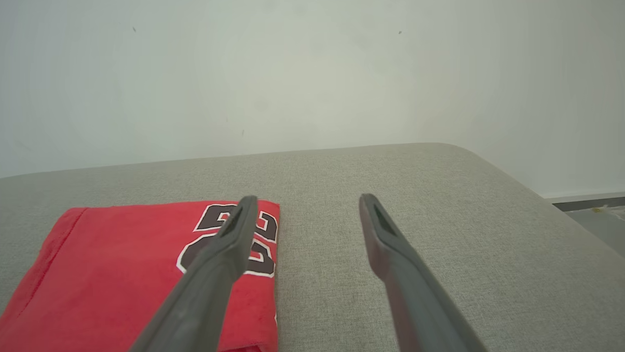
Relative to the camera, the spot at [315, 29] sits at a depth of 56 cm.
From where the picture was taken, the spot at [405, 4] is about 55 cm away.
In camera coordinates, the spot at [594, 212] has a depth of 82 cm.
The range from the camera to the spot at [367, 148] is 50 cm.
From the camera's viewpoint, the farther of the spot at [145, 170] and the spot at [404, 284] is the spot at [145, 170].
